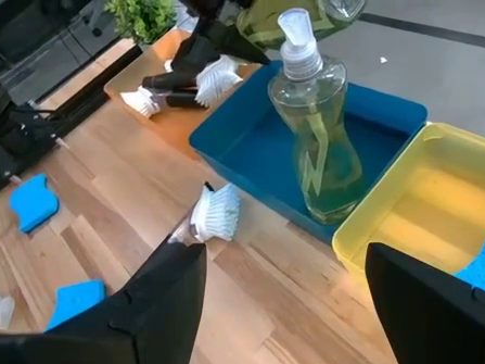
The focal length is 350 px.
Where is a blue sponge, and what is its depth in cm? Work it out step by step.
Pixel: (33, 202)
Opposite edges: (16, 212), (53, 193)
Size in pixels = sqrt((53 - 16)^2 + (212 - 193)^2) = 42 px
Actual size ≈ 7.2 cm
Distance from the camera = focal length * actual size / size in pixels = 350 * 7.2 / 42 = 60.0 cm
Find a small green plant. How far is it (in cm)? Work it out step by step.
Pixel: (144, 16)
Opposite edges: (116, 21), (174, 21)
Size in pixels = 174 - 116 = 58 px
Actual size ≈ 10.5 cm
Distance from the camera = focal length * actual size / size in pixels = 350 * 10.5 / 58 = 63.4 cm
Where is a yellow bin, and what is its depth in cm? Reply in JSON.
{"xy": [462, 184], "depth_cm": 39.3}
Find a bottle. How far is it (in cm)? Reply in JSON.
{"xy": [308, 87], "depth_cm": 25.9}
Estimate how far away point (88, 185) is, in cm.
59.7
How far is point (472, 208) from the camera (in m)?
0.38
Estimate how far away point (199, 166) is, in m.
0.54
